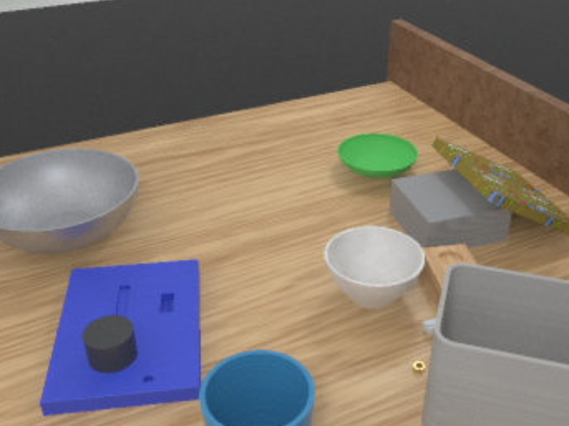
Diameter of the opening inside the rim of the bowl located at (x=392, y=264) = 9cm
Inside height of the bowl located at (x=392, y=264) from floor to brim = 5cm
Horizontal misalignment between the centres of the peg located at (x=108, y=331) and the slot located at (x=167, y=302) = 8cm
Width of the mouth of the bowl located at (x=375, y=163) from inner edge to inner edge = 10cm
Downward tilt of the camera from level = 33°
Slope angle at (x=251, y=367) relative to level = 87°
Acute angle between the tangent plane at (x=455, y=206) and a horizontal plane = 0°
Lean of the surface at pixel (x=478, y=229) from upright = 0°
